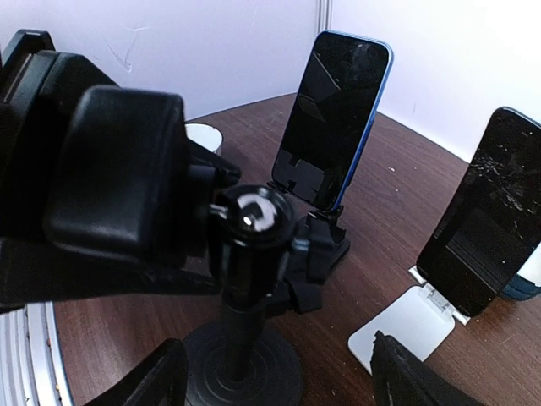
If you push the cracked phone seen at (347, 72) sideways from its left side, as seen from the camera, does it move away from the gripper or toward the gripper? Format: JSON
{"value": "away from the gripper"}
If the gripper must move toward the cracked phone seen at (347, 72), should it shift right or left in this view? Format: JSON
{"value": "right"}
